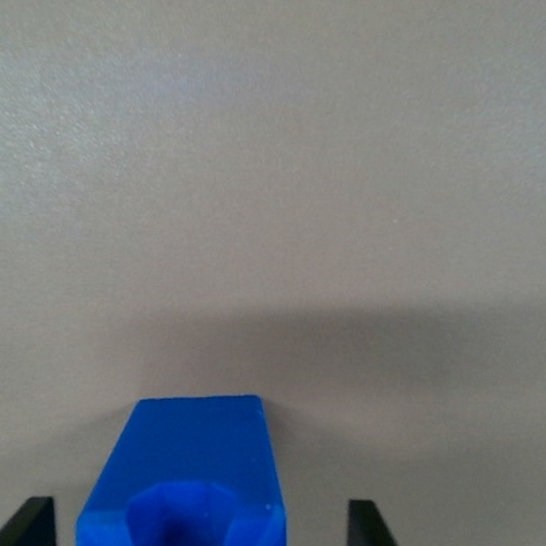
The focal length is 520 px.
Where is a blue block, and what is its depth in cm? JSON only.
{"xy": [181, 519], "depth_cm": 11.6}
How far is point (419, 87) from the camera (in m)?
0.169
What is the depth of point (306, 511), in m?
0.193
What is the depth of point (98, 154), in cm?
16.9
